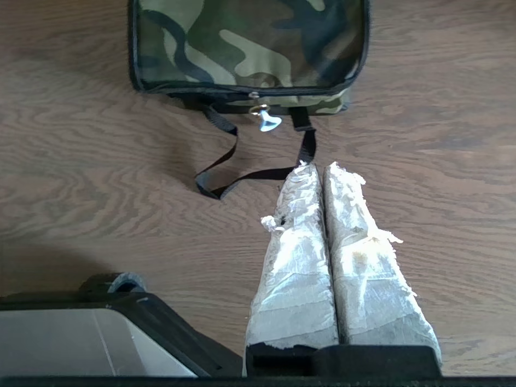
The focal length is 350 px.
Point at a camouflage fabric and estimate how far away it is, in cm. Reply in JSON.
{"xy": [258, 44], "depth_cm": 45.9}
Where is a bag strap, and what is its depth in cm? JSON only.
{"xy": [274, 174], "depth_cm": 59.5}
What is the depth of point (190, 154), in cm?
62.7
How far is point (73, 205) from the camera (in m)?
0.642
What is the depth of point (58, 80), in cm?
65.5
